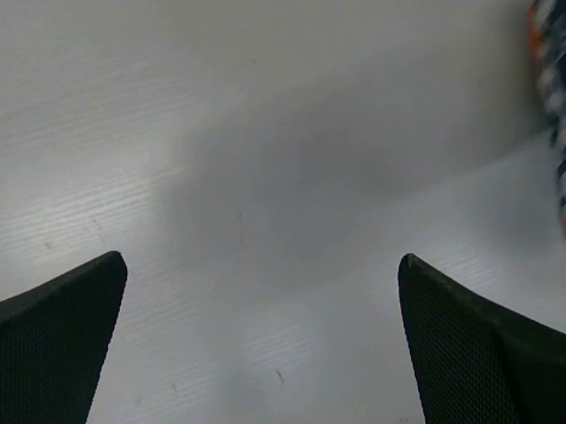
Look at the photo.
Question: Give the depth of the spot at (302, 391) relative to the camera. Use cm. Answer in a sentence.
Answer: The range from the camera to the spot at (302, 391) is 39.7 cm.

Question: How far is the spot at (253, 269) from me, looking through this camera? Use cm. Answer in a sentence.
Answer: From where the picture was taken, the spot at (253, 269) is about 38.0 cm away.

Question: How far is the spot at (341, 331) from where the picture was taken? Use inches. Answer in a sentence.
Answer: From where the picture was taken, the spot at (341, 331) is about 15.6 in away.

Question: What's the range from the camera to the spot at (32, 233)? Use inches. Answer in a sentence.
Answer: The z-distance from the camera to the spot at (32, 233) is 13.8 in.

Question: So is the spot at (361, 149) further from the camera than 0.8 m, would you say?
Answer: no

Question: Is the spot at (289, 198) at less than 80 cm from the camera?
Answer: yes

